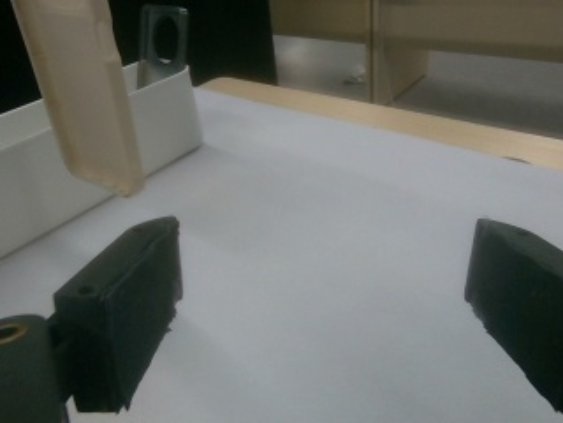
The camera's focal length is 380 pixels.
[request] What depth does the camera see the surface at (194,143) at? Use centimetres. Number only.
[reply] 46.3
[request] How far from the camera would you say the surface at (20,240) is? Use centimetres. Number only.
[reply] 36.4
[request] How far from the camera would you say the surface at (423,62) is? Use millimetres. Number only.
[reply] 2160
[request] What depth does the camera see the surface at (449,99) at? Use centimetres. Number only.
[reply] 197.7
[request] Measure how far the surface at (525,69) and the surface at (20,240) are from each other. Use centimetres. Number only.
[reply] 253.1
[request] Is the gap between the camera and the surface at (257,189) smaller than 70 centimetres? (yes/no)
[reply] yes
